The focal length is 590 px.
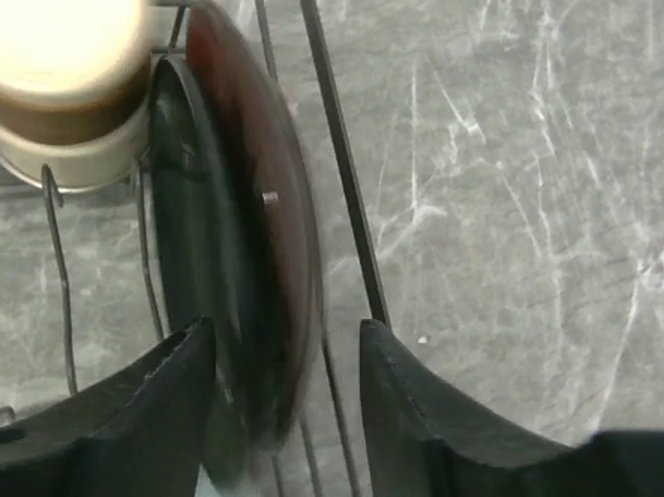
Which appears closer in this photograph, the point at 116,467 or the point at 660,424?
the point at 116,467

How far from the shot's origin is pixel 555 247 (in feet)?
1.267

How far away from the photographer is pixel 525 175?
38.8cm

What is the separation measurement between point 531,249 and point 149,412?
1.070 ft

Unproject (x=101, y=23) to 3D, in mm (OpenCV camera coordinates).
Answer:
(-76, -74, 190)

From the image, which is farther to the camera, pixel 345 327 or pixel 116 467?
pixel 345 327

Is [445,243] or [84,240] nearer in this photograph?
[84,240]

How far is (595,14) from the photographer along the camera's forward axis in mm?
444

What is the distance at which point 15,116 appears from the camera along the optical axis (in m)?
0.194

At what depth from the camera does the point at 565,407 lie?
14.35 inches

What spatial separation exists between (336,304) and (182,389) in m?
0.209

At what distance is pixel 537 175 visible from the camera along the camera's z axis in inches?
15.45

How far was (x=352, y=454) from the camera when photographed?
12.09 inches

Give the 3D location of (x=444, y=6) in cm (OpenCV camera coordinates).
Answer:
(7.3, -15.8, 39.1)

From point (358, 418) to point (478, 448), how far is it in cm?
25.2

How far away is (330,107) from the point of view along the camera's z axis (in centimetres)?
34.0

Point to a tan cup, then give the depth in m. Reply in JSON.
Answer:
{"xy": [39, 24], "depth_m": 0.183}

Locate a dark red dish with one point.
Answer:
[264,174]

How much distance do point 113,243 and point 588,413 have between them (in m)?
0.299
